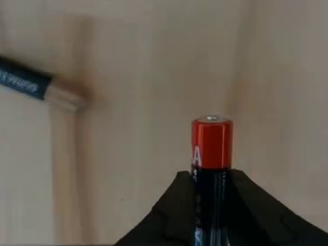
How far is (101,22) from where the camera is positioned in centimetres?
14.2

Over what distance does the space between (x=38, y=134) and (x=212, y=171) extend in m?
0.11

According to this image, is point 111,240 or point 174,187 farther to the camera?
point 111,240

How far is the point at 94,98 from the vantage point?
0.500ft

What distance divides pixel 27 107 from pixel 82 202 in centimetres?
6.1

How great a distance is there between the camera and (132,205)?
16.7 centimetres

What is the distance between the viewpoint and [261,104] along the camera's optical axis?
146 millimetres

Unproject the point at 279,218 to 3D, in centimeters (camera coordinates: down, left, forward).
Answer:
(2.3, -2.7, 6.6)

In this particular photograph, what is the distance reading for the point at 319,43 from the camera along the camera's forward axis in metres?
0.14

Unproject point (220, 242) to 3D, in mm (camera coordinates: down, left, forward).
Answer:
(39, -19, 92)

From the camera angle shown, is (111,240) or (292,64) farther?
(111,240)

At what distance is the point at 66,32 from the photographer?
0.475ft

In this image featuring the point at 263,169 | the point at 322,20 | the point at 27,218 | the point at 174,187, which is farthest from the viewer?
the point at 27,218

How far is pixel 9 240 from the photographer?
0.18 metres

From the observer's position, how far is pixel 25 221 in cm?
17.6

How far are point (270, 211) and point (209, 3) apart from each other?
102mm

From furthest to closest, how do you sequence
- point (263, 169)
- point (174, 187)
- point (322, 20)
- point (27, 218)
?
point (27, 218)
point (263, 169)
point (322, 20)
point (174, 187)

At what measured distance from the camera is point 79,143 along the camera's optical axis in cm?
16.0

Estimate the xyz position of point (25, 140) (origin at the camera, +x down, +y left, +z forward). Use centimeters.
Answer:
(1.0, 7.6, 16.2)

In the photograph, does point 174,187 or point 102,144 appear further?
point 102,144

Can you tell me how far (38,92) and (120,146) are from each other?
4.8 cm

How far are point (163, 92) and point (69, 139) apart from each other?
58 millimetres

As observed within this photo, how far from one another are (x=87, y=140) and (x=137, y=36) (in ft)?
0.20
